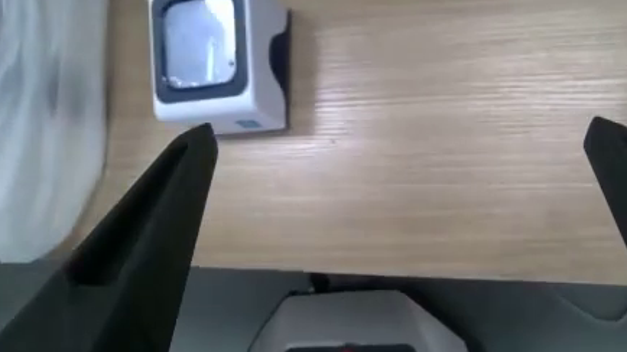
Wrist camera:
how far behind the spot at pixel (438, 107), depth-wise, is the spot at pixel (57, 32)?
roughly 7.7 centimeters

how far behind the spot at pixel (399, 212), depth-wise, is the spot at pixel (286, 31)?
roughly 5.6 centimeters

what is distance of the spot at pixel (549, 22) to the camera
roughly 33.3 centimeters

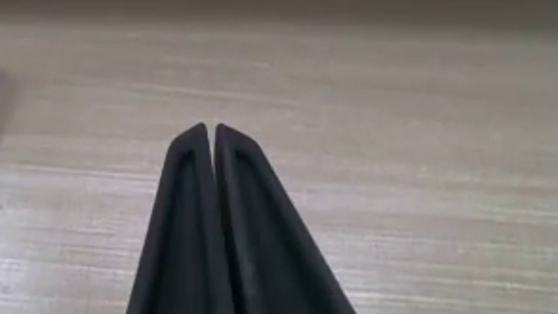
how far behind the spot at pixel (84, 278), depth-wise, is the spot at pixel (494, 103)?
roughly 12.0 centimeters

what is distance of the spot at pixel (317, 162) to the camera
roughly 42.3 centimeters

